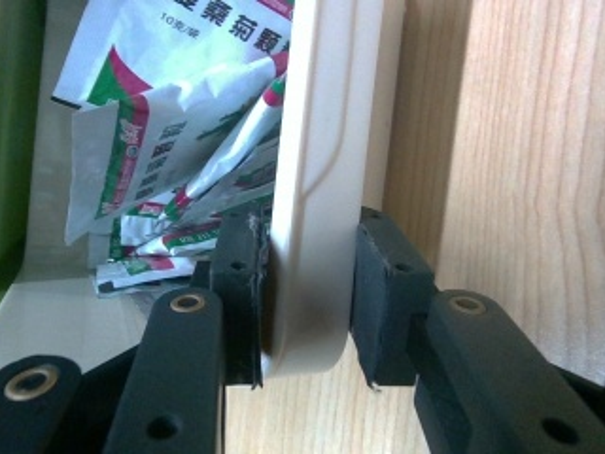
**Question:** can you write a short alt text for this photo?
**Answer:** a wrist camera view of dark gripper fingers at a pale open container of printed packets on a wood-grain surface.

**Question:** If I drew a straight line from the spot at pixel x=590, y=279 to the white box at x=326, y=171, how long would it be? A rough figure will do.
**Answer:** 62 millimeters

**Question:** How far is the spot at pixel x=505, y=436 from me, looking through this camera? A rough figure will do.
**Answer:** 50 millimeters

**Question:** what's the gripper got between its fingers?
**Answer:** it has the pale side wall of the open container between its fingers.

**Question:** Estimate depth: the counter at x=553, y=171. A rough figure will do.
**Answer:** 102 millimeters

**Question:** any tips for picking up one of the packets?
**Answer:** pinch it gently by an edge so the thin wrapper doesn't tear.

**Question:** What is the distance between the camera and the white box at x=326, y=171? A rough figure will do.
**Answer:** 89 millimeters

